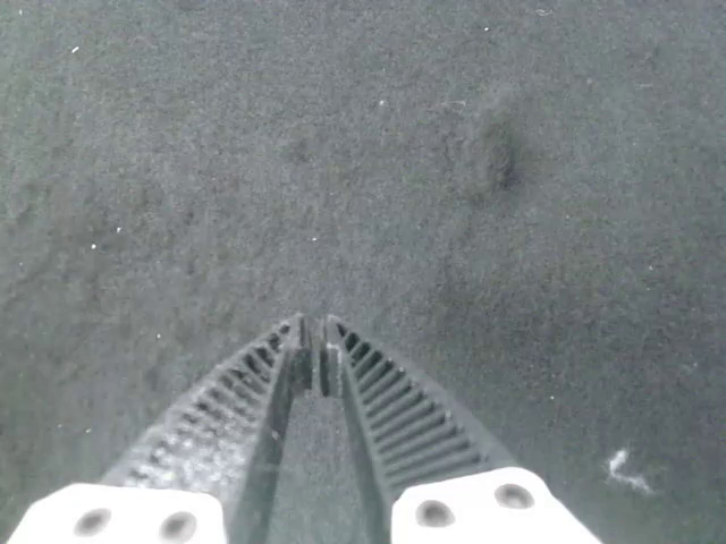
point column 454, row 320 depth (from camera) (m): 0.168
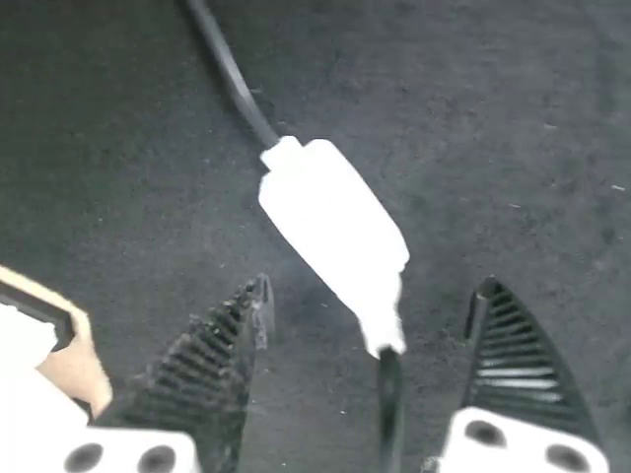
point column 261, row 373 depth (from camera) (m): 0.200
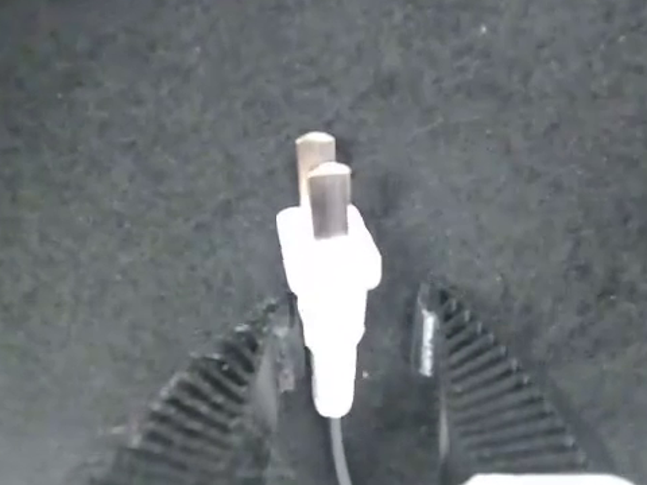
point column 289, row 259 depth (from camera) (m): 0.111
